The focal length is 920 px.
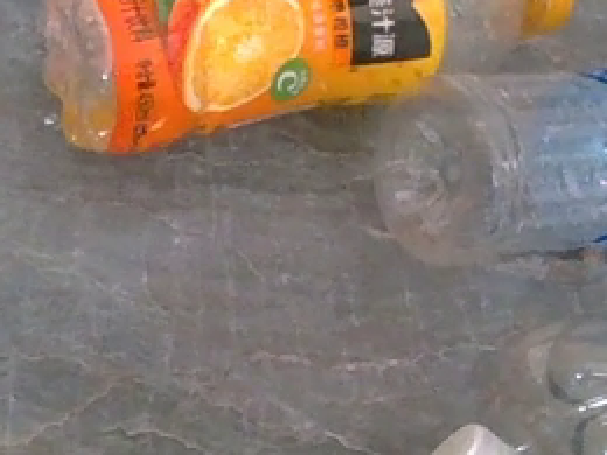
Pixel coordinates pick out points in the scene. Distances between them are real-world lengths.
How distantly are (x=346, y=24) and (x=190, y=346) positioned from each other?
11.5 cm

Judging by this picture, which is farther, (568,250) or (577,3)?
(577,3)

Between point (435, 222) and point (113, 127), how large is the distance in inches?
4.36

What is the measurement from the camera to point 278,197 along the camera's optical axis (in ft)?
1.074

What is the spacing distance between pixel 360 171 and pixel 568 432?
12.1cm

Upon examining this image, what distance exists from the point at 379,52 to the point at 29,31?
123 mm

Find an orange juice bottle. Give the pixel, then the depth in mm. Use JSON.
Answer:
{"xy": [243, 45], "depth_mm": 280}

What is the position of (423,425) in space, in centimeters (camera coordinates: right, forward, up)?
(3.9, 30.8, -6.5)

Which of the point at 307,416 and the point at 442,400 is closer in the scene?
the point at 307,416

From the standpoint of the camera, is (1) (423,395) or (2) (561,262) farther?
(2) (561,262)

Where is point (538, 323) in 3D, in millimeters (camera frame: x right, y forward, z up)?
(85, 345, -35)

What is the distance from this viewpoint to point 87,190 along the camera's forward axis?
299 mm

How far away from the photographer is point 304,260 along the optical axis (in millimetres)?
320

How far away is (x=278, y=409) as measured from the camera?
29.0 centimetres

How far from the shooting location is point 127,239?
0.297 m

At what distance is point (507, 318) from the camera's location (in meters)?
0.341

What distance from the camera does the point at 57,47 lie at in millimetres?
289

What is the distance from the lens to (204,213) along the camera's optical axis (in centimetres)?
31.3
